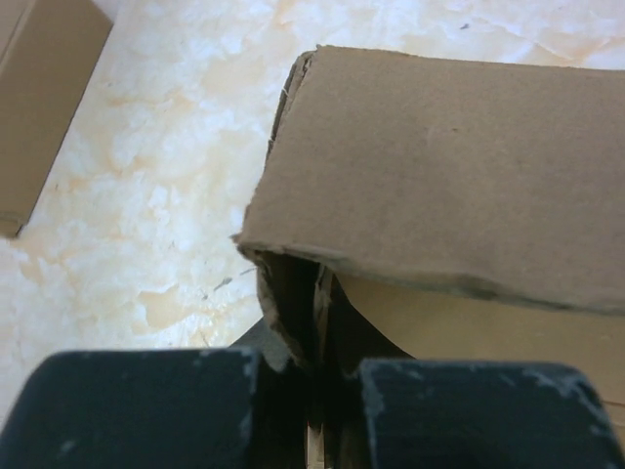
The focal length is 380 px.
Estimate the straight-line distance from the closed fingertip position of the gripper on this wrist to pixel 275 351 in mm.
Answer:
72

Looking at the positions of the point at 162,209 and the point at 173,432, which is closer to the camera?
the point at 173,432

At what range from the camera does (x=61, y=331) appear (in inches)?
10.60

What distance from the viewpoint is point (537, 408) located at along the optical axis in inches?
1.22

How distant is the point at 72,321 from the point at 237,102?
7.79 inches

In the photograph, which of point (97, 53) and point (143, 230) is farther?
point (97, 53)

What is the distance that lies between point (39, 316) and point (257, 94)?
22.7 centimetres

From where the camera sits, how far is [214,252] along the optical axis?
10.27 inches

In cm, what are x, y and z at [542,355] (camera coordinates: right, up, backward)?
(11.7, -6.2, -19.7)

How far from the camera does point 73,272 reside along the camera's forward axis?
0.28 meters

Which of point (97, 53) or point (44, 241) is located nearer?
point (44, 241)

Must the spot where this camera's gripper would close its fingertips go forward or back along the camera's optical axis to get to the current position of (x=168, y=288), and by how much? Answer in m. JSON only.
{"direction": "forward", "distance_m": 0.112}

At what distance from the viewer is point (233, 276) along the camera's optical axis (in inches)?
10.05

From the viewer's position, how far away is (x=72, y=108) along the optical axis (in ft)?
0.98

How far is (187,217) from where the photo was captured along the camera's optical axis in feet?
0.88

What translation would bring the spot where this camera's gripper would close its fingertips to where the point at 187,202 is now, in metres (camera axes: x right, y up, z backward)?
(-0.093, 0.042, -0.122)

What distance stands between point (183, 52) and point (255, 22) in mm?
62

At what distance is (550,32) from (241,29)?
0.719 ft

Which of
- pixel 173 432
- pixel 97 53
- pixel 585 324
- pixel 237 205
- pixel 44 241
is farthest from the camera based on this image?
pixel 97 53

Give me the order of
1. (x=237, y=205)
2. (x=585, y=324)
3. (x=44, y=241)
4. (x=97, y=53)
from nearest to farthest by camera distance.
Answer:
(x=585, y=324) < (x=237, y=205) < (x=44, y=241) < (x=97, y=53)

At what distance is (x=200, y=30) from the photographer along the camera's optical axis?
0.30 metres

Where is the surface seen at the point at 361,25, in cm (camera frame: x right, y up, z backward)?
(3.2, 15.2, -27.6)

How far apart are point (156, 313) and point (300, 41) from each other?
22.1 centimetres

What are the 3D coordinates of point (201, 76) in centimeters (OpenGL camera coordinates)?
(-8.9, 12.1, -29.1)

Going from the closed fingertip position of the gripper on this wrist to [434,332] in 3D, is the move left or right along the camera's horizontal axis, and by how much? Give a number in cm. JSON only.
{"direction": "right", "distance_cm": 6.0}

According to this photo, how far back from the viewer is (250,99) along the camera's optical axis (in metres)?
0.28

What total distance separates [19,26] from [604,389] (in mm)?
414
